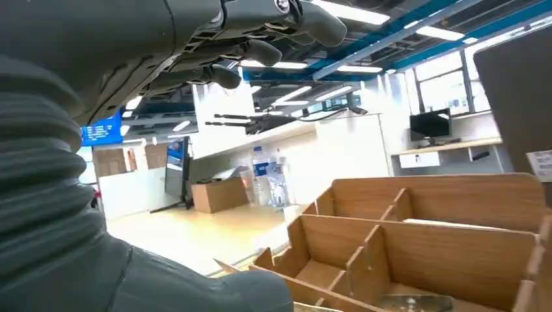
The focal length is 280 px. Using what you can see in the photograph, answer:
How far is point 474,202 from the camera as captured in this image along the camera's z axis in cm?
21.2

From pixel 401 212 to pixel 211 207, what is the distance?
100.2 cm

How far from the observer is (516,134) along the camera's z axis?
222 millimetres

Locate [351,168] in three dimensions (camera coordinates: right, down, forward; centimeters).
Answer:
(14.3, 1.4, 58.4)

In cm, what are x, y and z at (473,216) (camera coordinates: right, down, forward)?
(14.7, 4.3, 21.5)

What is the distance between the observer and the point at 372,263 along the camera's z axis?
0.714 feet

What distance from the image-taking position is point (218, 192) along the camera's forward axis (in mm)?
1179

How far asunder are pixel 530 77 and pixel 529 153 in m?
0.06

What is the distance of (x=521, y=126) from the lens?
21.7 centimetres

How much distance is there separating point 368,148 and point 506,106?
15.26 inches

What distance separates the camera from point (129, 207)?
1.61 meters

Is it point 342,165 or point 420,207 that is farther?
point 342,165

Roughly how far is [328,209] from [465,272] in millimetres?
160

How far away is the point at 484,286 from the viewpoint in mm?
175

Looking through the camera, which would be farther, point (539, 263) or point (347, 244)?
point (347, 244)

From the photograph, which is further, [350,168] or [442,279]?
[350,168]

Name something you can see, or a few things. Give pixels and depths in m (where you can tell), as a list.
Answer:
- box (455, 253): 0.185 m
- card (417, 301)

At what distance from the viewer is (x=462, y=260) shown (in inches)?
7.20
